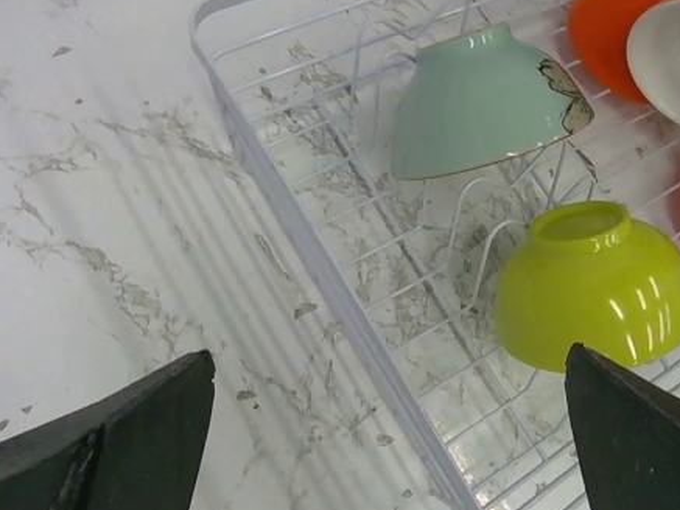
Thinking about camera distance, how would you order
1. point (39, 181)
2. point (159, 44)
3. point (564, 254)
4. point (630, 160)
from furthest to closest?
point (630, 160) → point (159, 44) → point (39, 181) → point (564, 254)

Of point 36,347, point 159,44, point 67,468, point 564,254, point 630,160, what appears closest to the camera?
point 67,468

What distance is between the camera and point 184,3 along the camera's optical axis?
0.44 m

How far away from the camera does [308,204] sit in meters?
0.40

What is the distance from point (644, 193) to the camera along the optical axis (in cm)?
45.1

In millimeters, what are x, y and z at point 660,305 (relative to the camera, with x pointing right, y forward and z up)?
(158, 287, -25)

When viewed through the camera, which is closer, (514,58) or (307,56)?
(514,58)

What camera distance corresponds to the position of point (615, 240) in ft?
0.97

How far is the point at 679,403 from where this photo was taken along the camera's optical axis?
0.10 m

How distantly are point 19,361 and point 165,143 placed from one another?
0.15 metres

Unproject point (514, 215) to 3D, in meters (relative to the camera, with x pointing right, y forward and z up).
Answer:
(0.124, 0.425, 0.028)

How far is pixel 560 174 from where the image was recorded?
0.44m

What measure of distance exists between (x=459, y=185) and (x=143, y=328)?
0.744 ft

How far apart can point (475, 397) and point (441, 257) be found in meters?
0.10

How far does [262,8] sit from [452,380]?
292 millimetres

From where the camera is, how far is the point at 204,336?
363 mm

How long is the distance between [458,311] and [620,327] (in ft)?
0.41

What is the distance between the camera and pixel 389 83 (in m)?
0.45

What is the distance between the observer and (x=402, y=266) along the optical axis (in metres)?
0.40

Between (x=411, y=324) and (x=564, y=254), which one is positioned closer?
(x=564, y=254)

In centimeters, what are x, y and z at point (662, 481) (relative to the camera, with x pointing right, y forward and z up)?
(5.0, 8.9, -3.5)

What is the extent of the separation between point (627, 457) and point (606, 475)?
0.01 m
